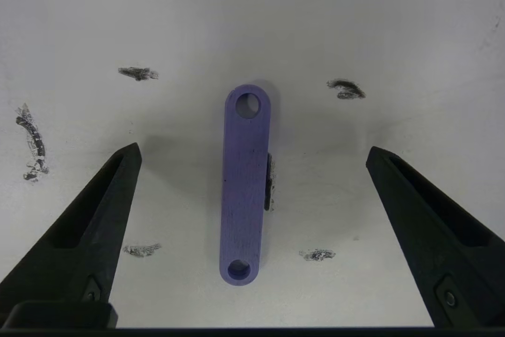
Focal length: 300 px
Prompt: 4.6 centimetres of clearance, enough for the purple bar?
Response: yes

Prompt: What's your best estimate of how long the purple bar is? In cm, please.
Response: 8.7 centimetres

